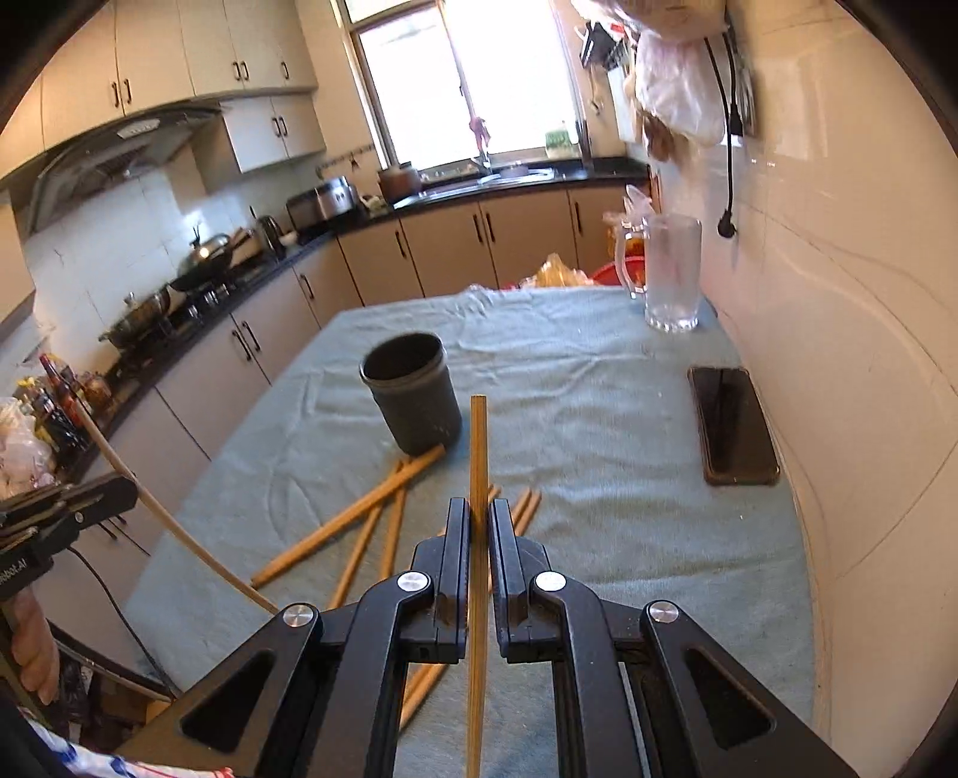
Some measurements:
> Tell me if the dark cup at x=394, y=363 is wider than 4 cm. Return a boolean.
true
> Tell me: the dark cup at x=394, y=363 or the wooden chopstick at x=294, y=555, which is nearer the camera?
wooden chopstick
